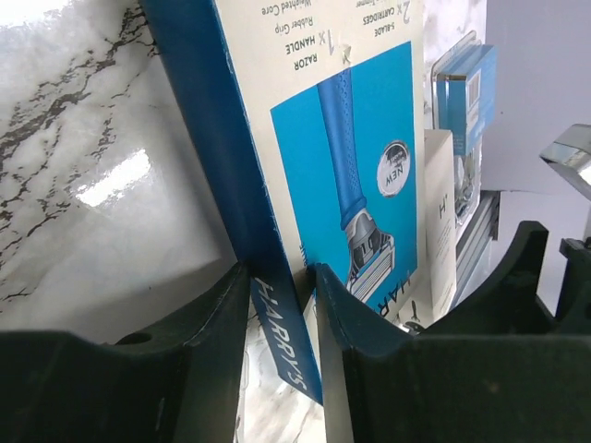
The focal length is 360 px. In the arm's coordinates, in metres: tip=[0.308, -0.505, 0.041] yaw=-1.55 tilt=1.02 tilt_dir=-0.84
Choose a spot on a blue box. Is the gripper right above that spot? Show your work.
Blue box: at (298, 92)
Spot straight below the gripper: (282, 271)
Error right in the picture ≈ -0.009 m (as if seen from straight overhead; perspective puts the point's pixel right of the landing spot)
Error up in the picture ≈ 0.068 m
Picture right, in the arm's axes = (cos(yaw), sin(yaw)) = (cos(-1.55), sin(-1.55)) = (0.021, -1.000)
Picture up, in the arm's axes = (-sin(yaw), cos(yaw)) = (1.000, 0.021)
Move = error right × picture right + error up × picture up = -0.009 × (0.021, -1.000) + 0.068 × (1.000, 0.021) = (0.068, 0.010) m
Target = tip + move = (0.308, -0.505) + (0.068, 0.010) = (0.376, -0.495) m
Distance to move = √(0.068² + 0.010²) = 0.069 m
Lined up (within 0.02 m)? 0.069 ≥ 0.02, so no
